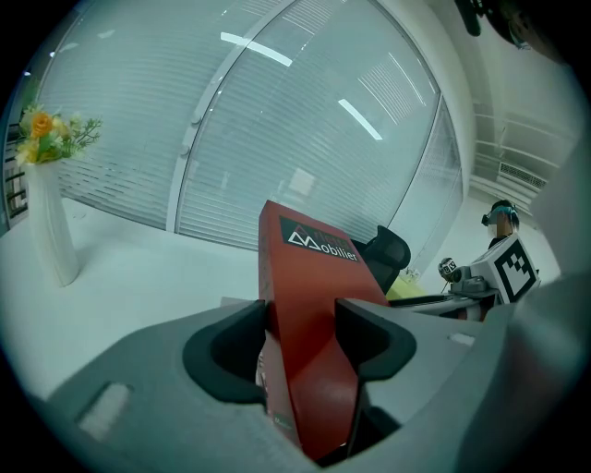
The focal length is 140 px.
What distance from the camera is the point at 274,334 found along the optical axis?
0.077 m

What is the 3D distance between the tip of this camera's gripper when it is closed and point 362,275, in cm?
7.4

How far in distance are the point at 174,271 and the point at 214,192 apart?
27.8 cm

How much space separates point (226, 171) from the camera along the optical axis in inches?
16.17

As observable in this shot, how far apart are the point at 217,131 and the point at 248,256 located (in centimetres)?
44.2

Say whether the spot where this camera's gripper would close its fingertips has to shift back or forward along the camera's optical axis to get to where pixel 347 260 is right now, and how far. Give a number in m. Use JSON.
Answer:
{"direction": "forward", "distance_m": 0.039}

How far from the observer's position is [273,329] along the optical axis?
0.079m

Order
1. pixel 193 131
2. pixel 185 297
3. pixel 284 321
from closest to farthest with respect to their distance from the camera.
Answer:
pixel 284 321
pixel 185 297
pixel 193 131

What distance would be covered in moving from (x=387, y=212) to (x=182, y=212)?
3.418ft

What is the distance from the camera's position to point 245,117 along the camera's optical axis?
351 mm

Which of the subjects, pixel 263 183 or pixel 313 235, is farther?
pixel 263 183

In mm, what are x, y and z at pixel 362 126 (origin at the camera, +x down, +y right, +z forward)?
(-472, 285, 480)

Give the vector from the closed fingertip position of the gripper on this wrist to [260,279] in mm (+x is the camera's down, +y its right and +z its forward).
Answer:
(-16, -38, 0)

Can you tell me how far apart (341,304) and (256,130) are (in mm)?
514

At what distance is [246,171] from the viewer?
43.4cm

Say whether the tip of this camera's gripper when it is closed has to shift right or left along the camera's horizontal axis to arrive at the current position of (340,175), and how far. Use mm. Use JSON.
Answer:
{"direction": "right", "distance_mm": 180}

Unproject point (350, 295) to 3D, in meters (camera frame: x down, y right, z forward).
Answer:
(0.056, 0.050, 0.118)

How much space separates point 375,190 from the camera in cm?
66.6

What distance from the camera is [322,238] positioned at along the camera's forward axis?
15.2 cm

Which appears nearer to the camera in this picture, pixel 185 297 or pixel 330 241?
pixel 330 241

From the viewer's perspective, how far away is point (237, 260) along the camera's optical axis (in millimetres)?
454

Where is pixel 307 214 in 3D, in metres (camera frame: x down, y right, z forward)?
(-0.086, 0.045, 0.592)

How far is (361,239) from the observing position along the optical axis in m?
0.799

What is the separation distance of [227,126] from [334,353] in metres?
0.557

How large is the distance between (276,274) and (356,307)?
0.194ft

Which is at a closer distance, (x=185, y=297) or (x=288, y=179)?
(x=185, y=297)

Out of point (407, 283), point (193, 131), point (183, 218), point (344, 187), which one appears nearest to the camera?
point (193, 131)
